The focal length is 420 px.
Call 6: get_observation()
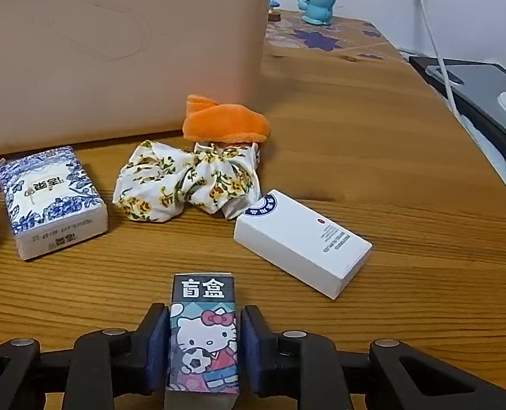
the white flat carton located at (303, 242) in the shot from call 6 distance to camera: 7.4 in
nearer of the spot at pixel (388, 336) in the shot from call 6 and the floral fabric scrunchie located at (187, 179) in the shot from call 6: the spot at pixel (388, 336) in the shot from call 6
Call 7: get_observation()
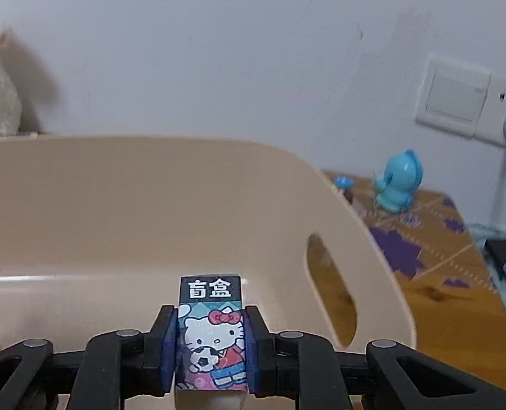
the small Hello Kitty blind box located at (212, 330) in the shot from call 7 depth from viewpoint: 4.8 in
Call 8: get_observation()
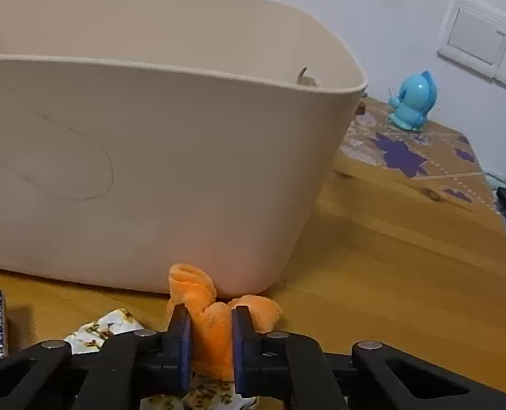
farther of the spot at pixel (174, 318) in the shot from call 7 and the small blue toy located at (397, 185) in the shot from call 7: the small blue toy located at (397, 185) in the shot from call 7
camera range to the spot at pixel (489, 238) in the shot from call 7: 20.5 in
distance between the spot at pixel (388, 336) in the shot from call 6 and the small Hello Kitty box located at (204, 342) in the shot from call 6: 3.5 in
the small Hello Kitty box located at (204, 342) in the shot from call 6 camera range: 4.7 in
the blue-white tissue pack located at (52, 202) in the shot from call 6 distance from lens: 7.1 in
